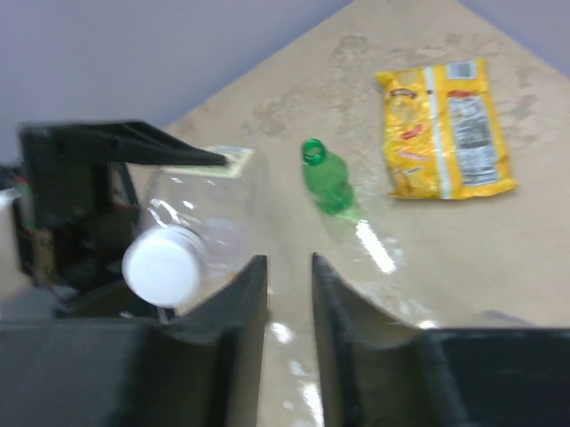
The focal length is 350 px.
<question>Suppose a camera move to centre the white cap at (161, 262) is too small. Which side of centre will the white cap at (161, 262) still be on, right or left?</question>
<answer>left</answer>
<question>If the aim is to nudge the white cap at (161, 262) so it ends up nearer the green bottle at (325, 171), should the gripper contact the white cap at (161, 262) on its right or left side from the camera's perspective?</question>
<answer>left</answer>
<question>Does a band rising from the image's bottom edge touch the green bottle at (325, 171) before it touches the white cap at (161, 262)?</question>
<answer>no</answer>
<question>Using a camera frame where z increases straight out from the lens, is the z value of the green bottle at (325, 171) smaller than that of the white cap at (161, 262)?</question>
<answer>no</answer>
<question>If the white cap at (161, 262) is ranked as less distant from the camera than the green bottle at (325, 171), is that ranking correct or wrong?</question>
<answer>correct</answer>
<question>Zoomed in at the top of this image and scrolling down, which of the white cap at (161, 262) or the green bottle at (325, 171) comes into view first?</question>
<answer>the green bottle</answer>
